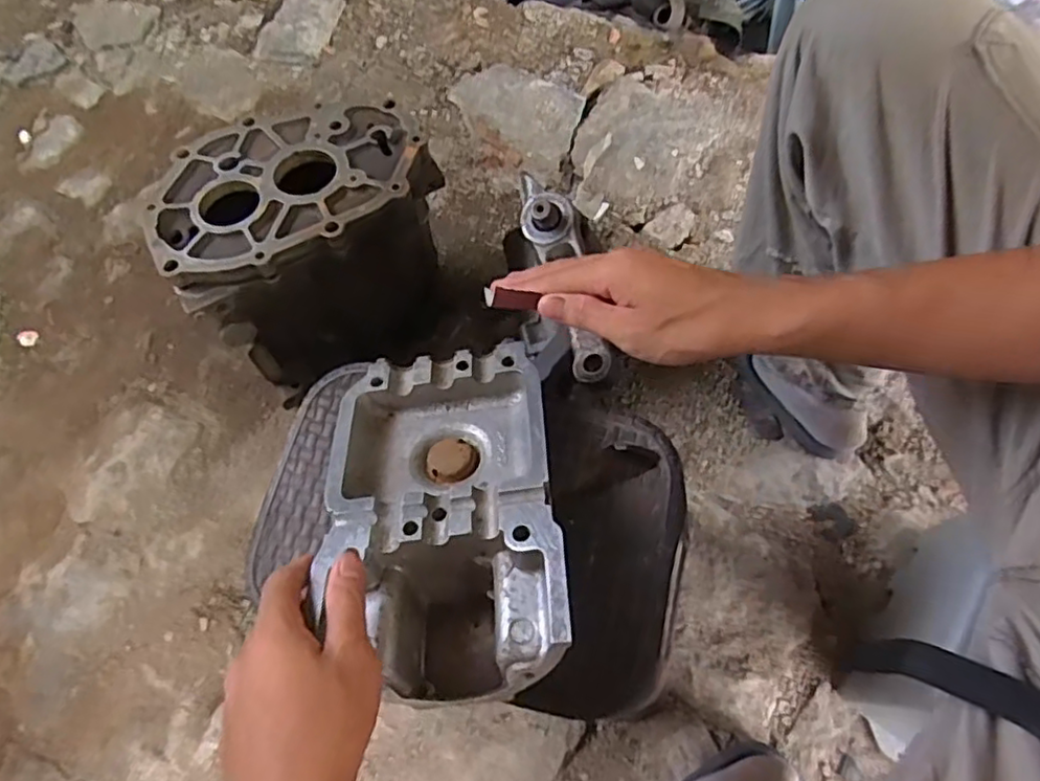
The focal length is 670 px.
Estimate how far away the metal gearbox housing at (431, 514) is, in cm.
42.6
